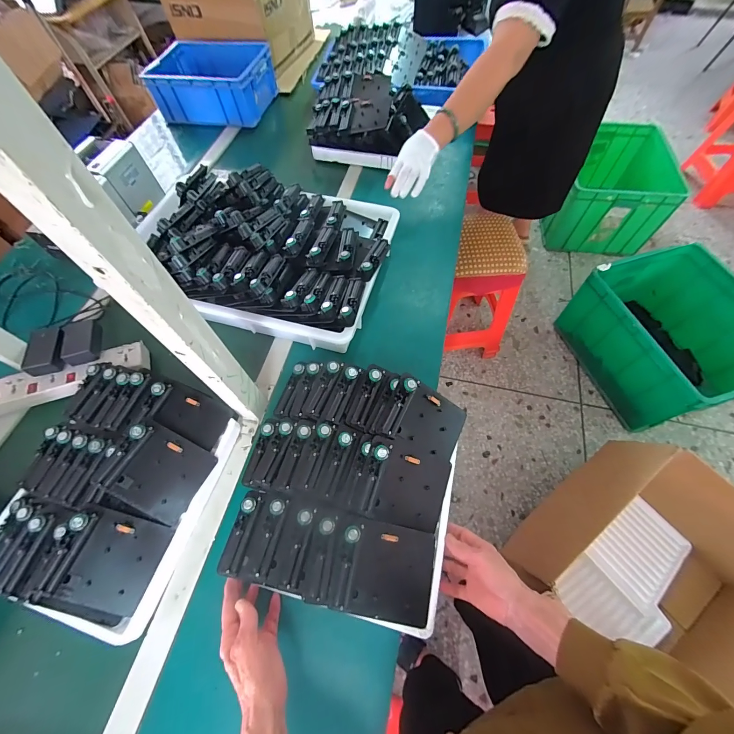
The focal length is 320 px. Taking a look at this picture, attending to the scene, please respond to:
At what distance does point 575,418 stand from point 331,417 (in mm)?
1318

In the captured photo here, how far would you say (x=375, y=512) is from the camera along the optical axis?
451 millimetres

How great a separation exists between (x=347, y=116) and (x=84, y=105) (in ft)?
6.553

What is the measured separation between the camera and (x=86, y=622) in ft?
1.408

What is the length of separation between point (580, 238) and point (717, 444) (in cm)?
118.6

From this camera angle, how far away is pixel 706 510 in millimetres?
952

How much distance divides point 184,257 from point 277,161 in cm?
92.6

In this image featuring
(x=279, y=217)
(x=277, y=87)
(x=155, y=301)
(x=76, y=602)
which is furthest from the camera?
(x=277, y=87)

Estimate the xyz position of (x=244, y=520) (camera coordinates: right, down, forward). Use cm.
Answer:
(-17.6, 22.2, 46.4)

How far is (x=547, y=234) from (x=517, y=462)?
1425 mm

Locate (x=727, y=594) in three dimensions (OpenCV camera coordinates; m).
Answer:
(1.116, 0.705, 0.989)

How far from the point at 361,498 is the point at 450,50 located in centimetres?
146.4

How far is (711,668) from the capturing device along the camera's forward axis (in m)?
0.971

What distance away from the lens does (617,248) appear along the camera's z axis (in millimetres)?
1846

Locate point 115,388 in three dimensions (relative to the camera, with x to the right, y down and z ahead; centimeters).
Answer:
(-43.3, 3.8, 55.9)

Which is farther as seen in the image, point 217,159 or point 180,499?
point 217,159

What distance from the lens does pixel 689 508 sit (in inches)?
39.46

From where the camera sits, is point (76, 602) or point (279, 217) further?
point (279, 217)

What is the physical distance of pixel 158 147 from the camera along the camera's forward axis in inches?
45.16

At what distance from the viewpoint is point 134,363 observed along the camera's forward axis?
619 millimetres

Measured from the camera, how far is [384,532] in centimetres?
45.7

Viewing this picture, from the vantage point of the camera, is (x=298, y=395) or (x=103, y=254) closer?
(x=103, y=254)

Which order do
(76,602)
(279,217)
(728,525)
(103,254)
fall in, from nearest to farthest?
(103,254), (76,602), (279,217), (728,525)
